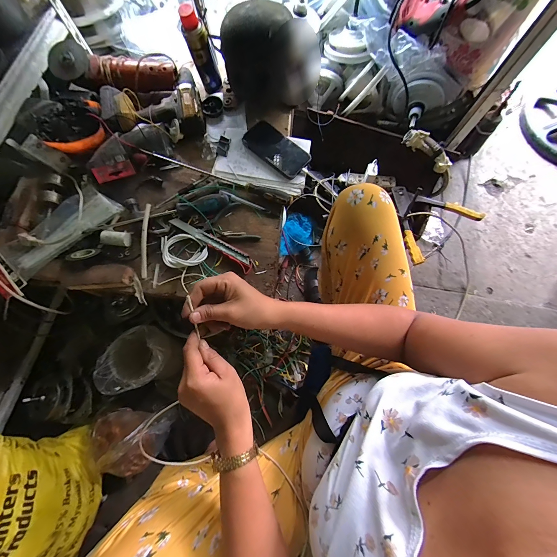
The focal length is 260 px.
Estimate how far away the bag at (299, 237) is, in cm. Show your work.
Edges: (296, 213), (296, 255)
Real size across the view ≈ 14.2 cm
Apparent size = 255 − 213 = 42 px
Depth = focal length × real size ÷ apparent size = 260 × 14.2 ÷ 42 = 87.9 cm
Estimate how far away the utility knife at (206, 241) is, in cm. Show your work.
Edges: (176, 218), (252, 268)
Real size across the view ≈ 19.9 cm
Apparent size = √((252 − 176)² + (268 − 218)²) = 91 px
Depth = focal length × real size ÷ apparent size = 260 × 19.9 ÷ 91 = 56.9 cm
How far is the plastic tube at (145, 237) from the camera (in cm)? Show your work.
Edges: (147, 203), (142, 279)
Real size across the view ≈ 16.3 cm
Apparent size = √((147 − 142)² + (279 − 203)²) = 76 px
Depth = focal length × real size ÷ apparent size = 260 × 16.3 ÷ 76 = 55.8 cm
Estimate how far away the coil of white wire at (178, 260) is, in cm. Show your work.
Edges: (161, 251), (208, 251)
Real size across the view ≈ 10.2 cm
Apparent size = 208 − 161 = 47 px
Depth = focal length × real size ÷ apparent size = 260 × 10.2 ÷ 47 = 56.4 cm
